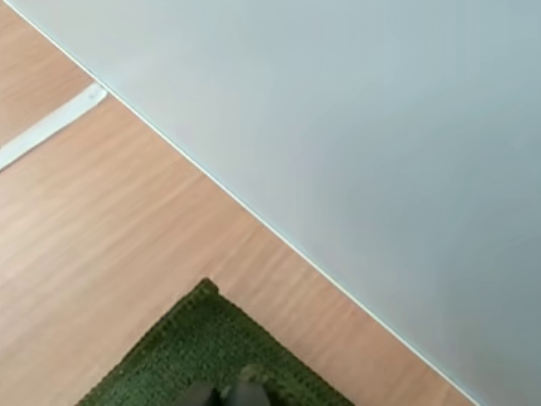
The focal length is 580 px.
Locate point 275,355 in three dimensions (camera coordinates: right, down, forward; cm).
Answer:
(0.2, 5.2, 19.3)

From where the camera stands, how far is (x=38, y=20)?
0.988 feet

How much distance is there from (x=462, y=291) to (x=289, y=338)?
0.076 m

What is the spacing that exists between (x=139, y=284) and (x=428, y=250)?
11.9 centimetres

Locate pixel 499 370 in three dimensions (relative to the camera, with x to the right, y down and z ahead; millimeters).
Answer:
(65, 48, 157)

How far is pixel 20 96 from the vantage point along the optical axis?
0.285m

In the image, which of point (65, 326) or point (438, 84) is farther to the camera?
point (65, 326)

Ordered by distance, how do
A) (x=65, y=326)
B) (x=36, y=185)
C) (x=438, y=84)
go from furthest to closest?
(x=36, y=185), (x=65, y=326), (x=438, y=84)

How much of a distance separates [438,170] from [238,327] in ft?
0.346

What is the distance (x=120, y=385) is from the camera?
188mm

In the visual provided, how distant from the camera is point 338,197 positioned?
0.166 m

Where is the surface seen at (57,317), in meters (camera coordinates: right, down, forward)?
(-0.079, 0.043, 0.216)

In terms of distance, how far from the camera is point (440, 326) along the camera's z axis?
16.9 centimetres

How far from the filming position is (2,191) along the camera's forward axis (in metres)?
0.253

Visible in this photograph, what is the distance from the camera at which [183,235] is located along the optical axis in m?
0.232

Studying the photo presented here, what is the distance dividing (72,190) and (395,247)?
0.492 feet

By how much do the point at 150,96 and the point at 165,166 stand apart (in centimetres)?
3.1

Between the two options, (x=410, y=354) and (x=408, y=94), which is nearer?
(x=408, y=94)

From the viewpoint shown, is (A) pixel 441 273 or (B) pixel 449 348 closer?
(A) pixel 441 273

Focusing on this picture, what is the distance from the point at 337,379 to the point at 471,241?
3.40 inches

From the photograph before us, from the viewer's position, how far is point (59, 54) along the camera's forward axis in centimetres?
29.9

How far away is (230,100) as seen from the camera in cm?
18.0

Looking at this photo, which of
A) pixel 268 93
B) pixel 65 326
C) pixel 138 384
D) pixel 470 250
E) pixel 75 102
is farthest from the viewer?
pixel 75 102
